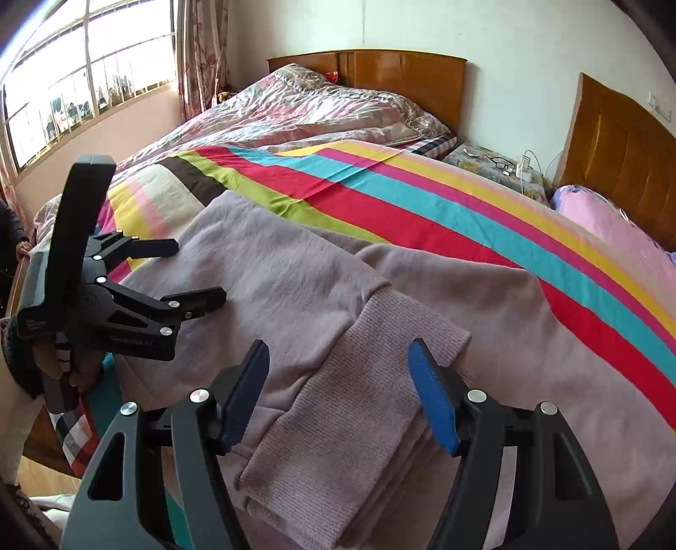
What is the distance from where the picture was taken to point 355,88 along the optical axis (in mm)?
1232

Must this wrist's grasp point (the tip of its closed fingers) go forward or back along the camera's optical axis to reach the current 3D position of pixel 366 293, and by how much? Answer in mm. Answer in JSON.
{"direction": "forward", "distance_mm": 29}

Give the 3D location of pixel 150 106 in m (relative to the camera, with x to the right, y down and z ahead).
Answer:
(-1.507, -1.373, 1.295)

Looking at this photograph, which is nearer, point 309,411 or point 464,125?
point 309,411

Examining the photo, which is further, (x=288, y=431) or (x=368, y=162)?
(x=368, y=162)

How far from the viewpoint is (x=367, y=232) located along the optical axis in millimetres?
266

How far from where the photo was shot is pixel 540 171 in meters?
1.012

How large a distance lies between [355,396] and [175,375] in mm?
118

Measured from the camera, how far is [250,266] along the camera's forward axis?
196 mm

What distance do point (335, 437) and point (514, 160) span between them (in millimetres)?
1484

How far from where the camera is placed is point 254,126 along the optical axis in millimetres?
1146

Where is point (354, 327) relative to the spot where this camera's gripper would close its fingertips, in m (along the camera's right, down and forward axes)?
(0.007, -0.010, 0.015)

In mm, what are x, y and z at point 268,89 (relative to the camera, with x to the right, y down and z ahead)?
(-453, -1205, 1287)

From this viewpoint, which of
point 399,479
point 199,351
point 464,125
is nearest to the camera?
point 399,479

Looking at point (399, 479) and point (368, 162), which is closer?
point (399, 479)

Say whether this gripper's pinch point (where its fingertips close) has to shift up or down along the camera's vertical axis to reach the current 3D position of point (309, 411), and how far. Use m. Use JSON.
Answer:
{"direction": "down", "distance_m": 0.028}

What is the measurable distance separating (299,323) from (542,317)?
0.193 meters

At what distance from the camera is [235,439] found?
0.205 ft

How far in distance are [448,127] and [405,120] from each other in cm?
29.8

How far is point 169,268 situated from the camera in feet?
0.654

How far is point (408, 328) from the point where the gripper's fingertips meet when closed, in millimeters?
41

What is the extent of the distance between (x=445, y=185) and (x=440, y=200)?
0.052m

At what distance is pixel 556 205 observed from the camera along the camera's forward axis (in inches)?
32.22

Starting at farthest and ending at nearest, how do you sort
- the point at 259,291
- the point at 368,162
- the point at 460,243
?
the point at 368,162
the point at 460,243
the point at 259,291

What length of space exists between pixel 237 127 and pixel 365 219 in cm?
128.4

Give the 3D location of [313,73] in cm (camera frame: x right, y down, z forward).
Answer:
(-17.4, -132.8, 128.8)

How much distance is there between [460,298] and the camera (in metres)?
0.186
